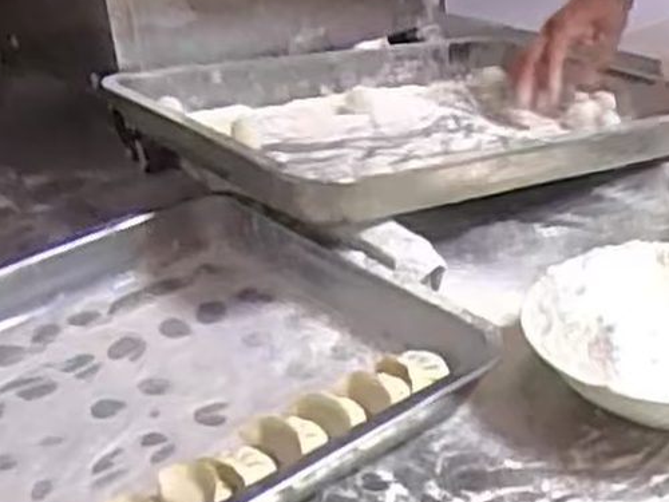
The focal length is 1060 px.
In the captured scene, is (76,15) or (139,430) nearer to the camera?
(139,430)

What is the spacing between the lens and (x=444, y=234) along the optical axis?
0.859 meters

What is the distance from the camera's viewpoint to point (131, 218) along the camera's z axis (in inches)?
33.06

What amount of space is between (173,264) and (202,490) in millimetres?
298

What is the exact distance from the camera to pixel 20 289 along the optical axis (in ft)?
2.658

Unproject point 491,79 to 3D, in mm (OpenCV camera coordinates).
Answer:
(171, -186, 1149)

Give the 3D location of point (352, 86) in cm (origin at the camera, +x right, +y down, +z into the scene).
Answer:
(1.9, -17.2, 110.5)

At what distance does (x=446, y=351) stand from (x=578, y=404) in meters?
0.090

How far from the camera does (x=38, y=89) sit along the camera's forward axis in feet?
4.573

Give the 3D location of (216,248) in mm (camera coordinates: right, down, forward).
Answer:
(-95, -2, 855)

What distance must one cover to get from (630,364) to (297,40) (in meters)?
0.629

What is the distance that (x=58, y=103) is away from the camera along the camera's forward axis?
1.408 meters

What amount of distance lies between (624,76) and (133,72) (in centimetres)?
47.4

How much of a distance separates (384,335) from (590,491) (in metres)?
0.186

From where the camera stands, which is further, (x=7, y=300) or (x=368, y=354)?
(x=7, y=300)

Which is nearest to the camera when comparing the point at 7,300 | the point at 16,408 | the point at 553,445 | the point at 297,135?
the point at 553,445

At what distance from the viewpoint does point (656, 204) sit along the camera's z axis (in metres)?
0.884

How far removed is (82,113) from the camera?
54.51 inches

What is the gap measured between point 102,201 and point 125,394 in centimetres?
34.3

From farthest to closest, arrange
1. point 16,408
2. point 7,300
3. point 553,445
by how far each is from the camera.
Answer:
point 7,300 → point 16,408 → point 553,445

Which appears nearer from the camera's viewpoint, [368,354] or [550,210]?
[368,354]

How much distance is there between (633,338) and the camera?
0.589 metres

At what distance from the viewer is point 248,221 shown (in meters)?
0.858
